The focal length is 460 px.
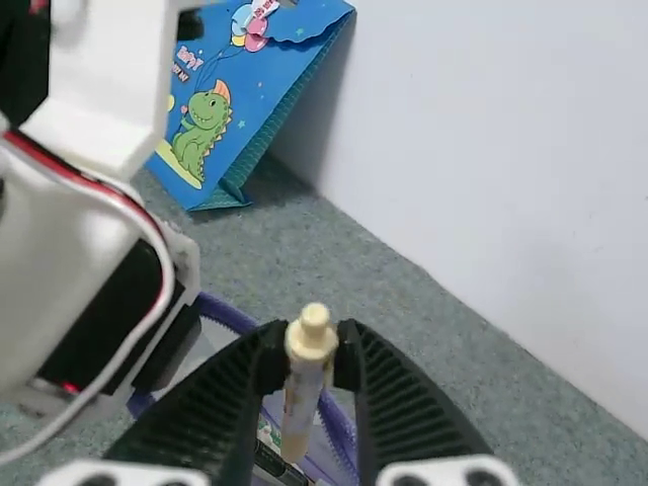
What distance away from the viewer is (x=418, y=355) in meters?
0.410

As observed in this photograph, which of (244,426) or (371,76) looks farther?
(371,76)

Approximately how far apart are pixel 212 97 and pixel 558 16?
358 mm

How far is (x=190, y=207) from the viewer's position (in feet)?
1.630

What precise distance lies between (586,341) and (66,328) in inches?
16.57

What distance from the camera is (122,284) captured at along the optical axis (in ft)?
0.296

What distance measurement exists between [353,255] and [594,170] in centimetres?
24.0

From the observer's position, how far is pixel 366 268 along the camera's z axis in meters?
0.485

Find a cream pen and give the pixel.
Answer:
[302,390]

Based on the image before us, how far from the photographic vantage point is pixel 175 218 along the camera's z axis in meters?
0.495

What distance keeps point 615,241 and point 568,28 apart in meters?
0.167

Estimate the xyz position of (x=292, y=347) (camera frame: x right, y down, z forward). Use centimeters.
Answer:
(-1.1, 2.6, 11.6)

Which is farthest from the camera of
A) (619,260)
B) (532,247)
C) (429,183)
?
(429,183)

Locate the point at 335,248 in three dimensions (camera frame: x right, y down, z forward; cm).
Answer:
(0.2, 0.5, 50.2)

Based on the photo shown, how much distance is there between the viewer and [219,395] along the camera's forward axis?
9.3cm

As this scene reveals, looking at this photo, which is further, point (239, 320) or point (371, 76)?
point (371, 76)

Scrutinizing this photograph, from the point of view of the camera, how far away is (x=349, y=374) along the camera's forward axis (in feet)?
0.366

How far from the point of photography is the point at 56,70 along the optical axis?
0.101 metres
